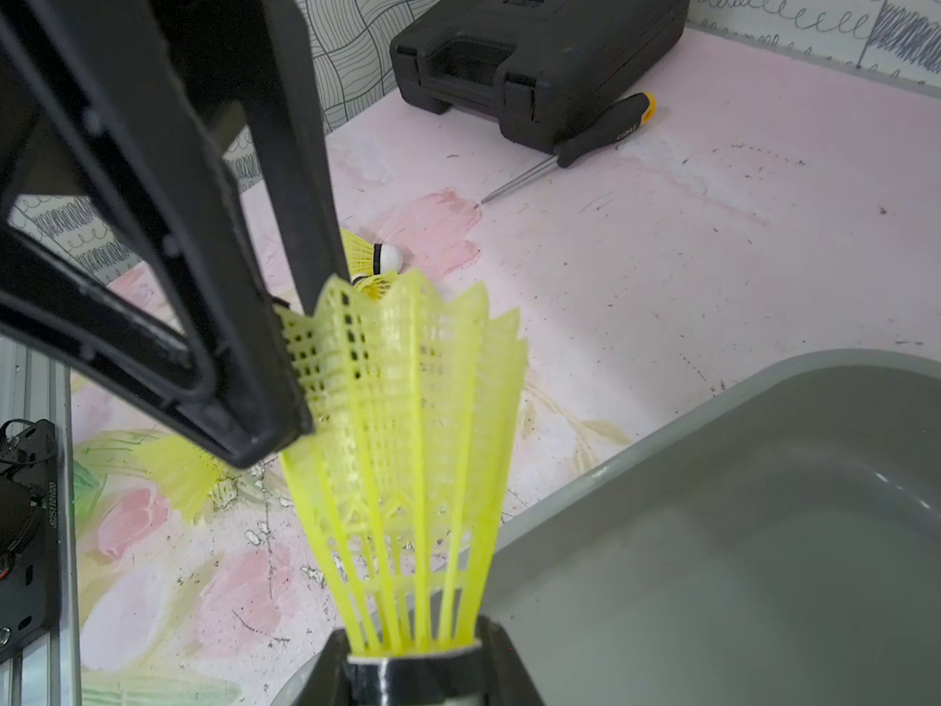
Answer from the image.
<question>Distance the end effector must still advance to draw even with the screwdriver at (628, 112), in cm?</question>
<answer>About 38 centimetres.</answer>
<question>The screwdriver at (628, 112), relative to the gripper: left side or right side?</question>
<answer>Pretty sure it's right.</answer>
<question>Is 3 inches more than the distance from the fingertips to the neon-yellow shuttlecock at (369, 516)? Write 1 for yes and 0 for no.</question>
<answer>1</answer>
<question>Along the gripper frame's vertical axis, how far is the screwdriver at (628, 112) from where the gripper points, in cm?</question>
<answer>The gripper should go 11 centimetres up.</answer>
